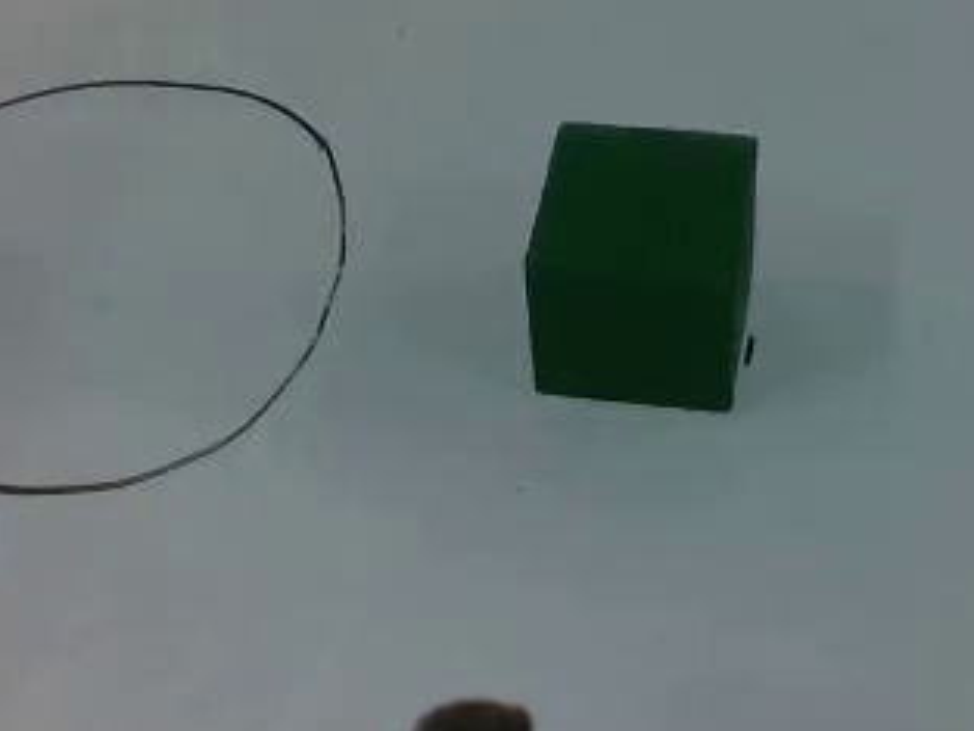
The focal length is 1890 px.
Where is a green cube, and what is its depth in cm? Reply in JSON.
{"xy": [642, 265], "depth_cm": 42.6}
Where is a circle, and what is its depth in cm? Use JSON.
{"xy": [79, 284], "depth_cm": 50.3}
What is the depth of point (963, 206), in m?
0.503
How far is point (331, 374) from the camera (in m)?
0.477
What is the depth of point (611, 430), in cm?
46.1
